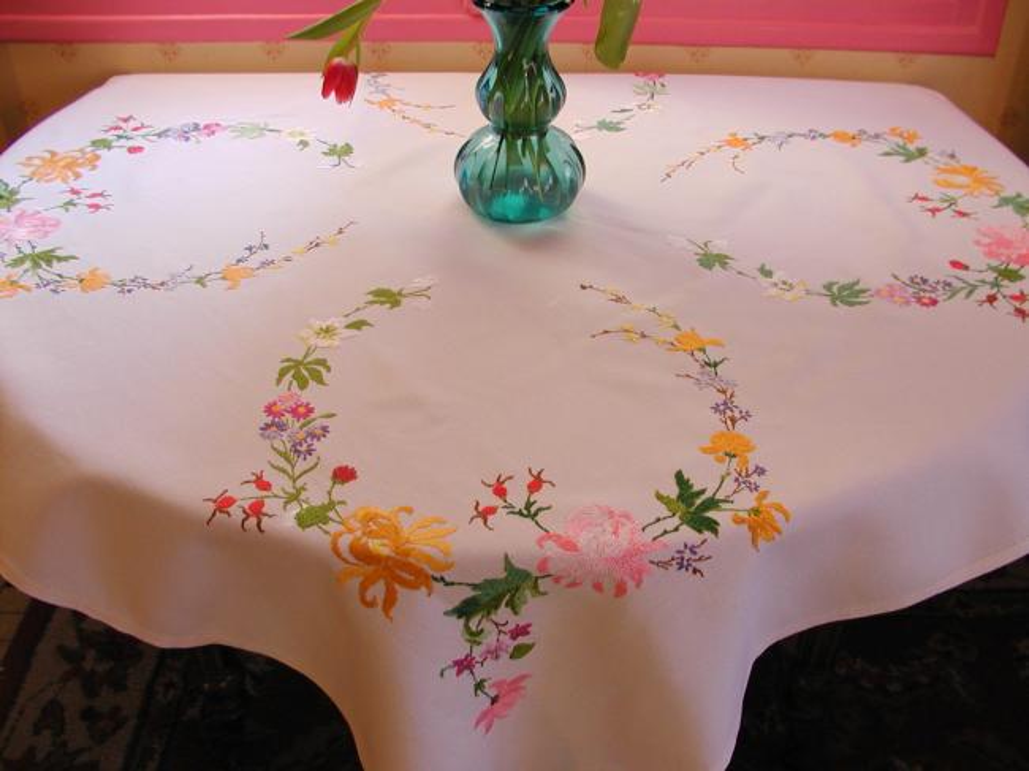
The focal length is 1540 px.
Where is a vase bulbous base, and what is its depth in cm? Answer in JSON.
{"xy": [520, 174], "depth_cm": 141.4}
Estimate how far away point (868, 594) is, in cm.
112.5
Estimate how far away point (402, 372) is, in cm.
121.9
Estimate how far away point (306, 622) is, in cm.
108.1
